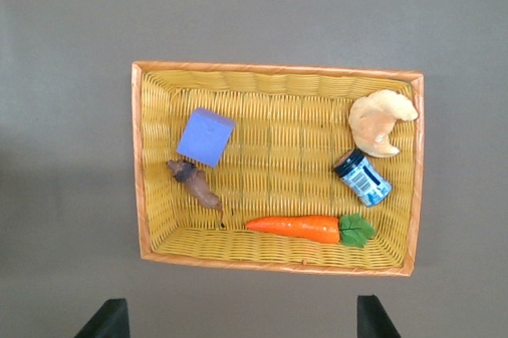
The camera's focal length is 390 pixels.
* **required lateral move for the yellow basket at <278, 69>:** right
* **camera-to-yellow basket at <278, 69> distance (millimetres):** 507
* **Wrist-cam up/down from the gripper's centerline toward the yellow basket at <278, 69>:** up
